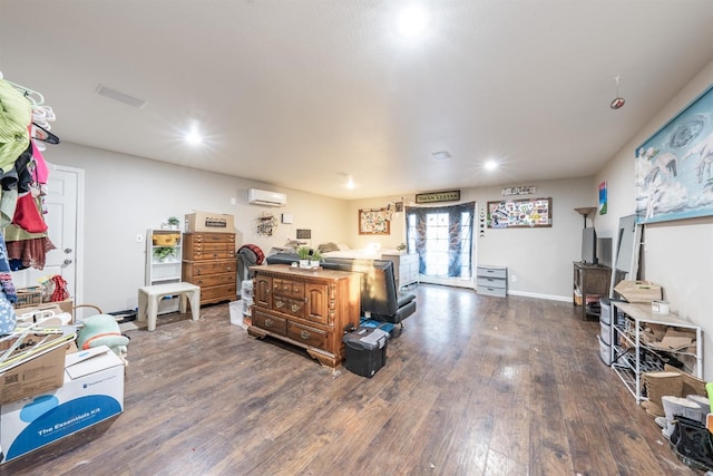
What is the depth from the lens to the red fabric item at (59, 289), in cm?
283.0
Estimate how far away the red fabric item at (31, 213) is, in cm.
161.2
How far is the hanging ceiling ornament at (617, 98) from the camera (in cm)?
212.7
